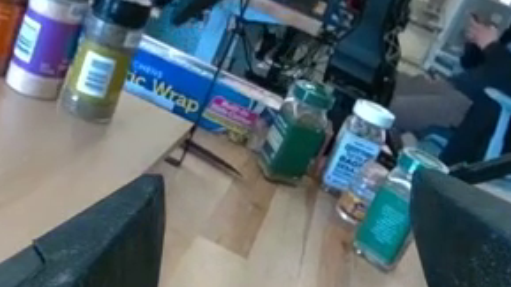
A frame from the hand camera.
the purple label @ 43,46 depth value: 45.2 cm
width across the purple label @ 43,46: 4.4 cm
